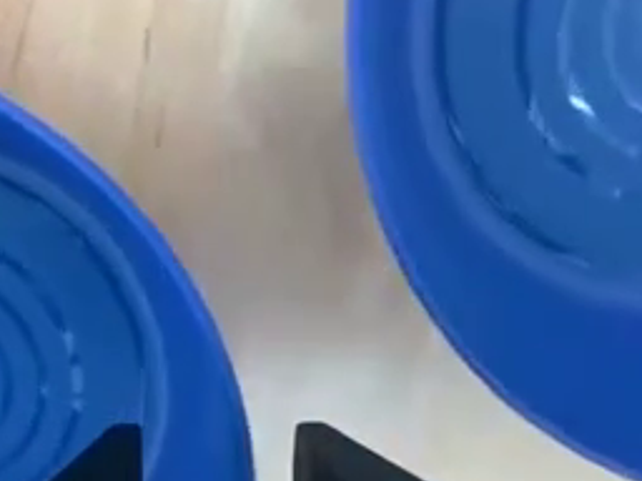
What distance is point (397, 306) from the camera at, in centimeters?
14.8 cm.
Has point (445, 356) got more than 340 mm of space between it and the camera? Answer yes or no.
no
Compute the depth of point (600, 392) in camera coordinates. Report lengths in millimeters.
Depth: 121 mm.
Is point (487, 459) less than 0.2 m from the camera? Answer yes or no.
yes
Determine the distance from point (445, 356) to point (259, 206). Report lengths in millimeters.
The distance is about 43 mm.
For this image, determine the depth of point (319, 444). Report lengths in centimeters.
Roughly 9.5 cm.
